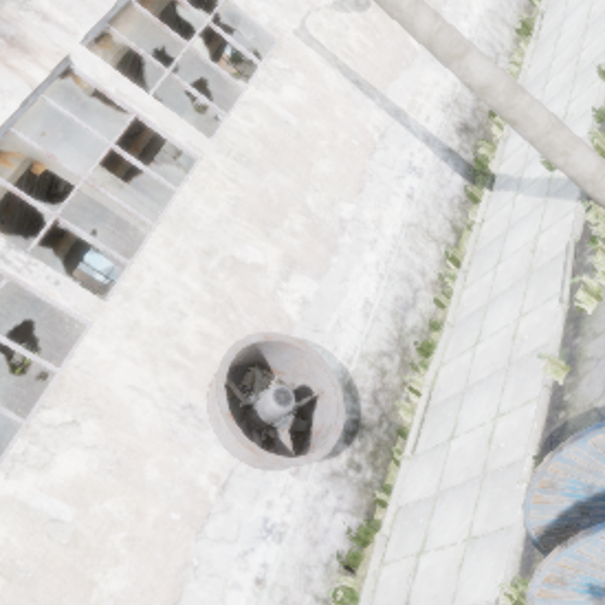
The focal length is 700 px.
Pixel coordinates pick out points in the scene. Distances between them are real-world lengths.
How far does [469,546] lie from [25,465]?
232 inches

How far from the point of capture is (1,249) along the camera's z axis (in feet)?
34.5

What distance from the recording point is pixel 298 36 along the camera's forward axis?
1616 centimetres

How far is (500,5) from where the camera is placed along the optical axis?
2142cm

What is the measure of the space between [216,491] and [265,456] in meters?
0.92

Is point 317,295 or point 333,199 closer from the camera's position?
point 317,295

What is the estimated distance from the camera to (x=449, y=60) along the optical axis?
33.8ft

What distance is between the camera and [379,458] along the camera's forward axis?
39.3ft

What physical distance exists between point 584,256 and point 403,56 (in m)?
8.94

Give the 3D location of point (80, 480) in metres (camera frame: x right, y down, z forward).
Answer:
(-3.01, 2.46, 9.38)

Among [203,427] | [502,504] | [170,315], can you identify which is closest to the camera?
[502,504]

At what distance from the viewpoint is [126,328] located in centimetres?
1085

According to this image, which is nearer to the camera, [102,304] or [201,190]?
[102,304]

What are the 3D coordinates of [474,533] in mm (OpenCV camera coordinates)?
(2220, 3002, 8629)

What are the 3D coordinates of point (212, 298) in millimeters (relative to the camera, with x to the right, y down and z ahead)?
(-1472, 23, 11880)

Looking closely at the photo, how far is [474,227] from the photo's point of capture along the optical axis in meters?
15.2

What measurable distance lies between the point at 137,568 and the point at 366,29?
43.8ft

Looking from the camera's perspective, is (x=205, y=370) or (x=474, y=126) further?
(x=474, y=126)

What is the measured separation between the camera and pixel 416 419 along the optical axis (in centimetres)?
1193

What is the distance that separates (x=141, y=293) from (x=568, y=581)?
837 centimetres

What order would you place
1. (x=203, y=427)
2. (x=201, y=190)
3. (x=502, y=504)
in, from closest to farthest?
(x=502, y=504), (x=203, y=427), (x=201, y=190)

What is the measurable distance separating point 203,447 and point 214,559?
1698mm

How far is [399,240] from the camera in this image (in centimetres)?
1482
